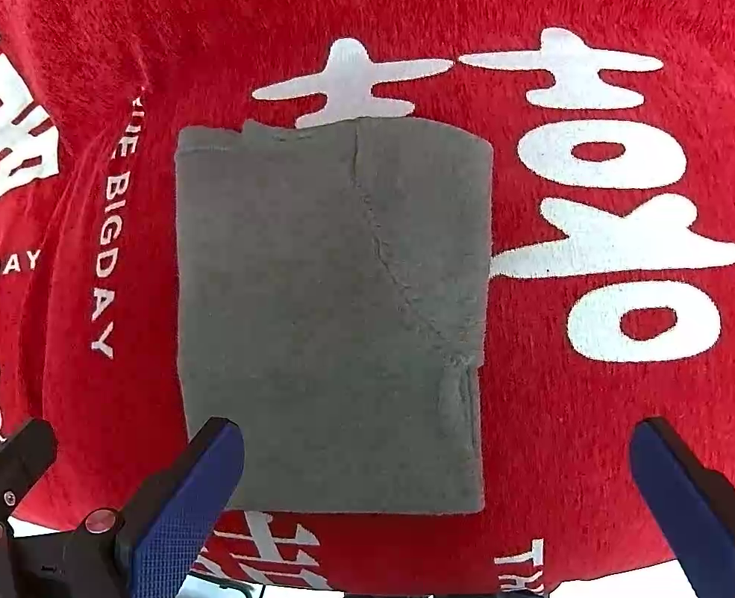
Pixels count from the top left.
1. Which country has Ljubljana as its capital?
Ljubljana is the capital of Slovenia.
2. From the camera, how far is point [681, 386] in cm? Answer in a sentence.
The image puts point [681, 386] at a depth of 26.0 centimetres.
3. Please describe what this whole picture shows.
A neatly folded grey piece of clothing lies on a red, fuzzy fabric printed with white lettering. Two dark gripper fingers with blue pads reach in from the lower left and right edges. The fabric is rumpled toward the left side, and brighter areas show along the bottom edge.
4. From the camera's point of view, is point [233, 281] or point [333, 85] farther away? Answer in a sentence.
Checking point [333, 85] against point [233, 281], the farther from the camera turns out to be point [333, 85].
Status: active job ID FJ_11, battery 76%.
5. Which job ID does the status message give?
FJ_11
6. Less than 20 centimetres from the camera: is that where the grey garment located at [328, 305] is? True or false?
False
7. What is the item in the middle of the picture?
It is a folded grey garment.
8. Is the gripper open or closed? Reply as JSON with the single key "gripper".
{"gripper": "open"}
